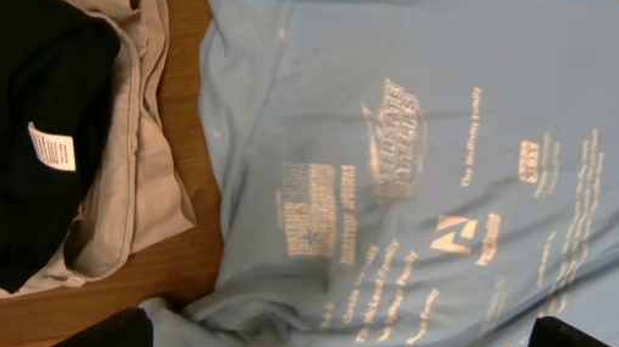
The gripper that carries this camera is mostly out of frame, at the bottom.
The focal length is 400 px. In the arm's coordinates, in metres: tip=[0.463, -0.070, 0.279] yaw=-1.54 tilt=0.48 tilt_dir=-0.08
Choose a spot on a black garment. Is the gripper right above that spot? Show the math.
Black garment: pixel (32, 49)
Going straight down, the gripper lands at: (324, 231)
Gap right in the image: about -0.206 m
Gap up in the image: about 0.133 m
Image right, in the arm's axes = (cos(yaw), sin(yaw)) = (cos(-1.54), sin(-1.54)) = (0.031, -1.000)
Image up, in the arm's axes = (-sin(yaw), cos(yaw)) = (1.000, 0.031)
Move = gap right * image right + gap up * image up = -0.206 * (0.031, -1.000) + 0.133 * (1.000, 0.031) = (0.127, 0.210) m
New position = tip + move = (0.463, -0.070) + (0.127, 0.210) = (0.590, 0.140) m
Length of the move = sqrt(0.127^2 + 0.210^2) = 0.245 m
Lined up (within 0.02 m)? 0.245 >= 0.02, so no
